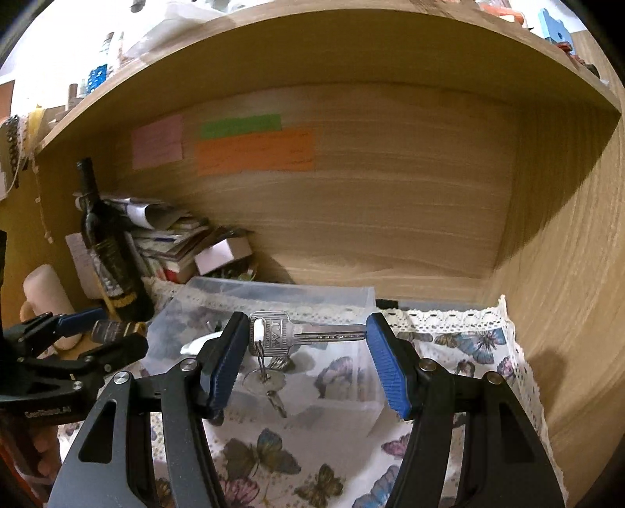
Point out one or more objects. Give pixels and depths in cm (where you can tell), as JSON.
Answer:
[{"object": "silver key", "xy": [281, 333], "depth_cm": 11.7}, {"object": "clear box", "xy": [351, 300]}]

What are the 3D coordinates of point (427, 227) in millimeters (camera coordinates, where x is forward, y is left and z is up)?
(333, -185, 49)

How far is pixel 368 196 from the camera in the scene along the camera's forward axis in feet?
1.101

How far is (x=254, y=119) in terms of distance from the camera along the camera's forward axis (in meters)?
0.312

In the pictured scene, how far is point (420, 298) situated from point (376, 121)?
0.299m

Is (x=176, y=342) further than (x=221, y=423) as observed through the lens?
Yes

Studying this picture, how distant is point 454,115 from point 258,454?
0.467m

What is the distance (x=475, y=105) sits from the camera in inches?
8.76

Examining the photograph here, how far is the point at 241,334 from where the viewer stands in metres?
0.103

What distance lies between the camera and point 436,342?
287 millimetres

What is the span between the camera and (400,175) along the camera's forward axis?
1.012 feet

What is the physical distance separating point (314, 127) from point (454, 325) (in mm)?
349

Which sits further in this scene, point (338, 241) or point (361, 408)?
point (338, 241)

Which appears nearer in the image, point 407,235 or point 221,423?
point 221,423

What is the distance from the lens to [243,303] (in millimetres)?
351

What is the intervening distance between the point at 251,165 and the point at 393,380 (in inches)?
13.92

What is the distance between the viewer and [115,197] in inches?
10.98

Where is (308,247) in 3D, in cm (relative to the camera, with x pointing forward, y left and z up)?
(39.7, -0.4, 1.9)
